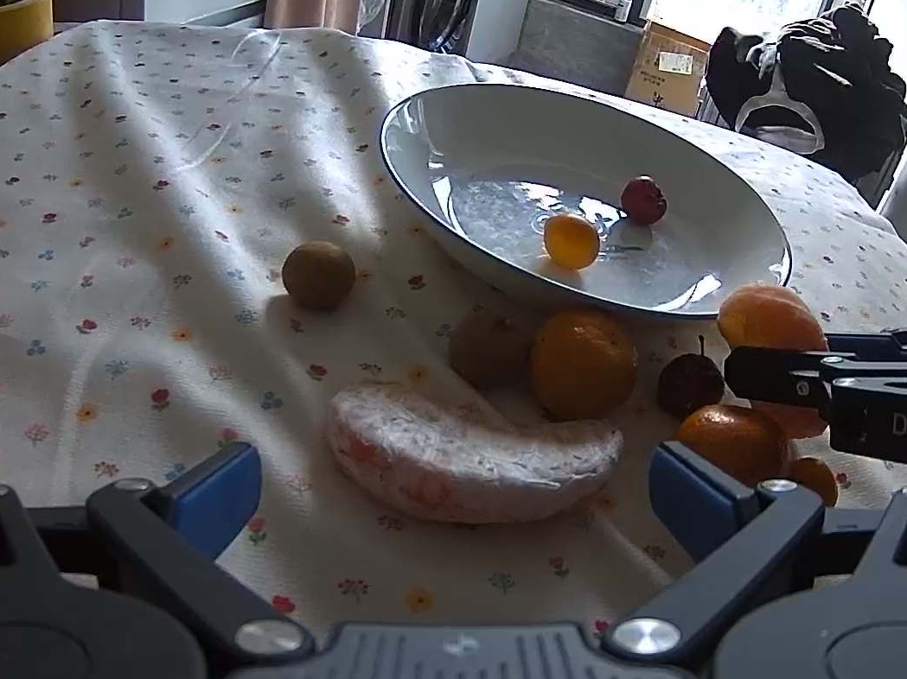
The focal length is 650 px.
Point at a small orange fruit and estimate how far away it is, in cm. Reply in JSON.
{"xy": [583, 361], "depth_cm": 20.7}
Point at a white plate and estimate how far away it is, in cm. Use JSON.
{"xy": [487, 158], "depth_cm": 34.3}
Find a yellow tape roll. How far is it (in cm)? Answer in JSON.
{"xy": [6, 22], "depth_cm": 34.7}
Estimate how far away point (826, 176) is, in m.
0.52
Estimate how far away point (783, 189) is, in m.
0.45
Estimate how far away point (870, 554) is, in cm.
6.8
